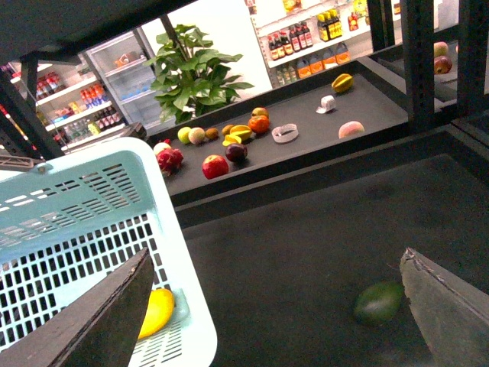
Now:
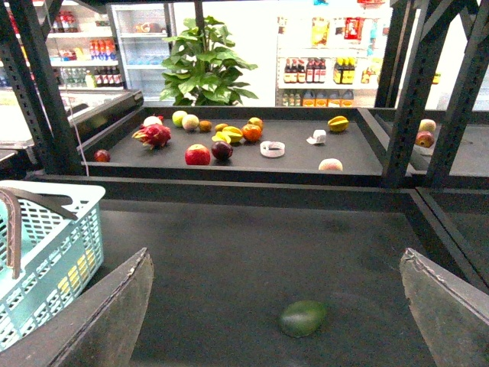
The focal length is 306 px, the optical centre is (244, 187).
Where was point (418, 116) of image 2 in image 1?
[430, 46]
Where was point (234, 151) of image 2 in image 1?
[248, 148]
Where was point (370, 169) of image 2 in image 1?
[394, 119]
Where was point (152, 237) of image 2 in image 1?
[198, 265]
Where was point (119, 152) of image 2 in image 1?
hidden
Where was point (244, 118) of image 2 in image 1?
[247, 112]
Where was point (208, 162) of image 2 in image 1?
[227, 169]
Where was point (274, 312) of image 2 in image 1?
[347, 305]
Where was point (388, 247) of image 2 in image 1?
[444, 195]
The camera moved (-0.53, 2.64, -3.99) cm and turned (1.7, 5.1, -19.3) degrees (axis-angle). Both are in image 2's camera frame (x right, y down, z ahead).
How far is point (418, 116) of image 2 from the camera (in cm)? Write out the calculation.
In image 1: (430, 46)
Lens distortion: small
With the camera's turn undone = (430, 46) rotated by (-1.7, -5.1, 19.3) degrees = (425, 124)
Disparity in y = 124 − 116 = 8 px, too small to triangulate
Depth ≈ 78.2 cm
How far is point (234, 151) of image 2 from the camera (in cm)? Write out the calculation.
In image 1: (248, 148)
Lens distortion: small
With the camera's turn undone = (248, 148) rotated by (-1.7, -5.1, 19.3) degrees = (232, 156)
Disparity in y = 156 − 151 = 5 px, too small to triangulate
Depth ≈ 125.7 cm
